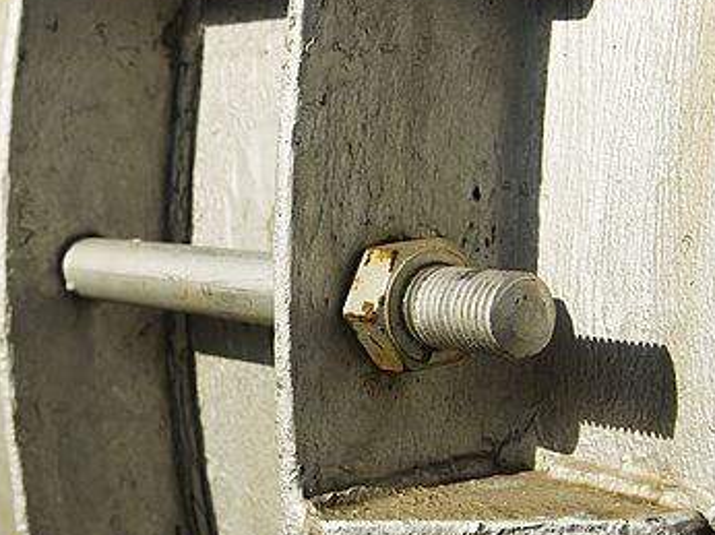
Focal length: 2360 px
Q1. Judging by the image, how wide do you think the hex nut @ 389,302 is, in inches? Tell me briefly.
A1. 1.5 inches wide.

